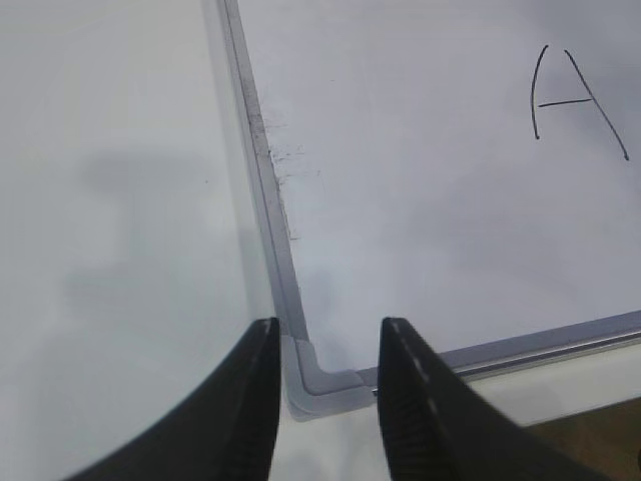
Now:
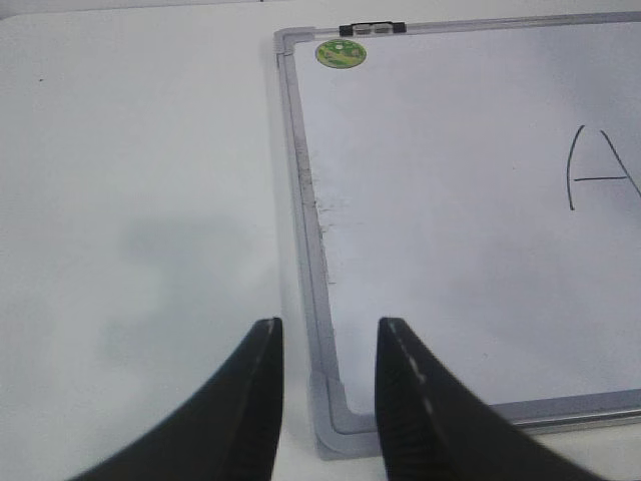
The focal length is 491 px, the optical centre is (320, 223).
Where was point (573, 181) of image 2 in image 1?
[537, 108]
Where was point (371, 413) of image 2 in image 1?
[343, 371]
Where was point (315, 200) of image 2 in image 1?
[270, 150]
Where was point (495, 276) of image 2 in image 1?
[461, 216]
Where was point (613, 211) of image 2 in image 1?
[578, 137]
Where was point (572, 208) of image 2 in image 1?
[537, 137]
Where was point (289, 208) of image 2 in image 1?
[242, 160]
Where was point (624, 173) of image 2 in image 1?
[588, 95]
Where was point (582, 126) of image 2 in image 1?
[546, 46]
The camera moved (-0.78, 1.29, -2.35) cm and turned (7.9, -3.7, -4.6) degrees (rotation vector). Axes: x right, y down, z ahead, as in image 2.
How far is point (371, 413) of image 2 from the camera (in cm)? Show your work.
In image 1: (343, 371)
Lens distortion: small
With the camera's turn undone = (343, 371) rotated by (-7.9, 3.7, 4.6) degrees = (362, 452)
Shift in y = 452 - 413 = 39 px
Pixels from centre = 452 - 223 = 229 px
Depth = (focal length * move down - pixels from centre * move ahead) / shift = (491 * 1.29 - 229 * (-2.35)) / 39 = (633.39 - (-538.15)) / 39 = 1171.54 / 39 = 30.0 cm
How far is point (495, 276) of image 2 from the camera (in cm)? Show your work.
In image 1: (461, 216)
Lens distortion: small
With the camera's turn undone = (461, 216) rotated by (-7.9, 3.7, 4.6) degrees = (495, 298)
Shift in y = 298 - 276 = 22 px
Pixels from centre = 298 - 223 = 75 px
Depth = (focal length * move down - pixels from centre * move ahead) / shift = (491 * 1.29 - 75 * (-2.35)) / 22 = (633.39 - (-176.25)) / 22 = 809.64 / 22 = 36.8 cm
